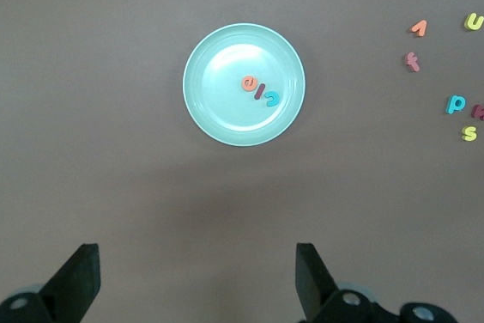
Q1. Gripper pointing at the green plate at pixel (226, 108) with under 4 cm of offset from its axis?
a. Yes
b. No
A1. b

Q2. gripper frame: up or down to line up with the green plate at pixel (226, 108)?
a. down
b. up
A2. b

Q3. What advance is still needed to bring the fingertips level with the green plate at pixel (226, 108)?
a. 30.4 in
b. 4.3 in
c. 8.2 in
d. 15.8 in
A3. d

